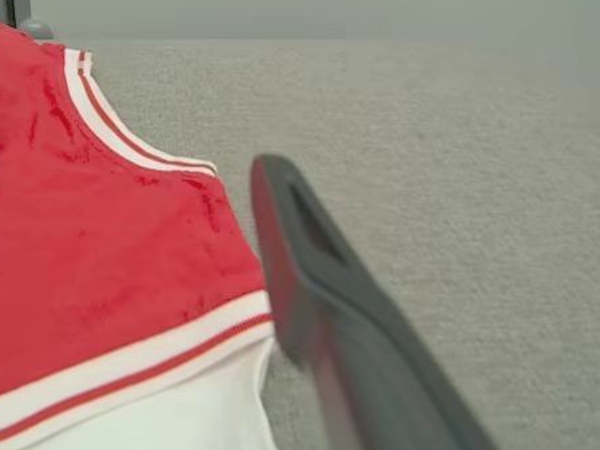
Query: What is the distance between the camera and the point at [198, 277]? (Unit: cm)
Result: 23.3
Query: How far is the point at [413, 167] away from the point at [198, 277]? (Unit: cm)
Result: 14.4
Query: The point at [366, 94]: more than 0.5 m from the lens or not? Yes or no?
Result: No
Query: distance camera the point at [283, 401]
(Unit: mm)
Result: 226
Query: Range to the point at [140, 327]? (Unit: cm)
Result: 21.9
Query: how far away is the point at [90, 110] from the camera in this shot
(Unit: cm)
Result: 31.0
